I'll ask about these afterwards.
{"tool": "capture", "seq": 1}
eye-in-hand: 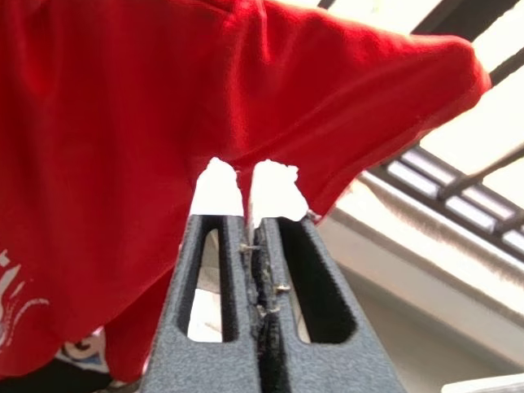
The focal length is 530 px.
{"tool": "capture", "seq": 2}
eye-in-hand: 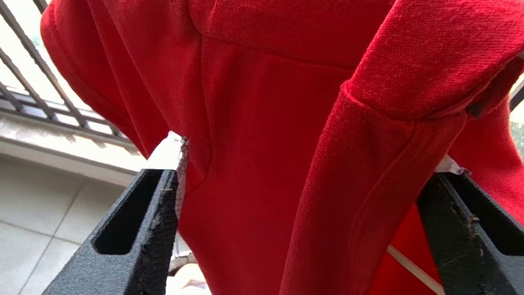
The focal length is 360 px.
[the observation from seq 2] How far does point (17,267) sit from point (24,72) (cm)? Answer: About 71.9 cm.
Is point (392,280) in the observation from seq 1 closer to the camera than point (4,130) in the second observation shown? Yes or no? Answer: Yes.
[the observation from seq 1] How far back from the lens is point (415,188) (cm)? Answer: About 95.7 cm.
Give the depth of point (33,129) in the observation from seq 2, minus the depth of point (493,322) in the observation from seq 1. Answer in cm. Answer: 22.0 cm.
